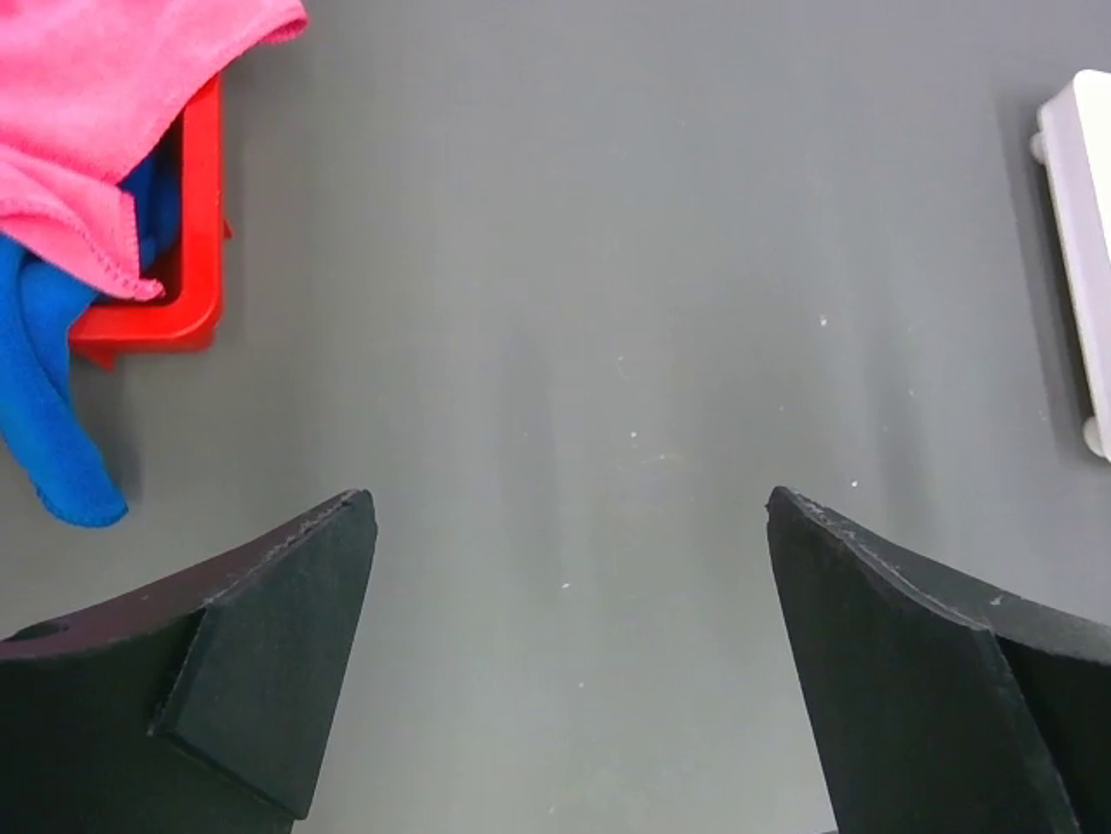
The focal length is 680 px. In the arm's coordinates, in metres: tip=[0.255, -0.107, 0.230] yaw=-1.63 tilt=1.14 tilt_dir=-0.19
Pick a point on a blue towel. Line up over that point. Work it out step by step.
Blue towel: at (52, 435)
Spot straight below the gripper: (455, 554)
Offset right in the picture ≈ -0.161 m
Offset up in the picture ≈ 0.037 m
Picture right, in the arm's axes = (cos(yaw), sin(yaw)) = (cos(-1.63), sin(-1.63)) = (-0.059, -0.998)
Picture up, in the arm's axes = (-sin(yaw), cos(yaw)) = (0.998, -0.059)
Move = offset right × picture right + offset up × picture up = -0.161 × (-0.059, -0.998) + 0.037 × (0.998, -0.059) = (0.046, 0.158) m
Goal = tip + move = (0.255, -0.107) + (0.046, 0.158) = (0.301, 0.051) m
Distance to move = √(0.046² + 0.158²) = 0.165 m
Lined up before the move (within 0.02 m)? 0.165 ≥ 0.02, so no
